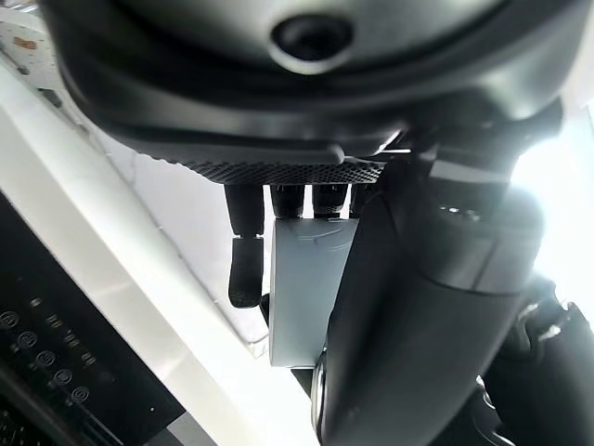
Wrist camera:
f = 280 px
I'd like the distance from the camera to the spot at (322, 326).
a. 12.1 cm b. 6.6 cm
a

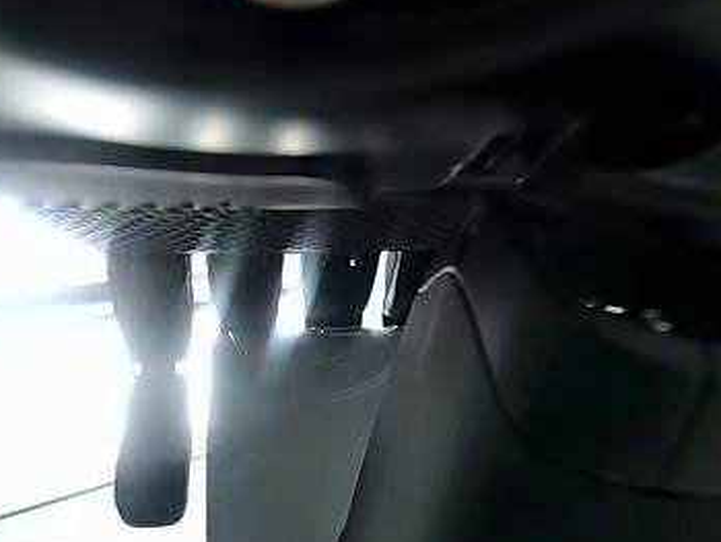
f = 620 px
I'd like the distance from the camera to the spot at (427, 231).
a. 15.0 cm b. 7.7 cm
b

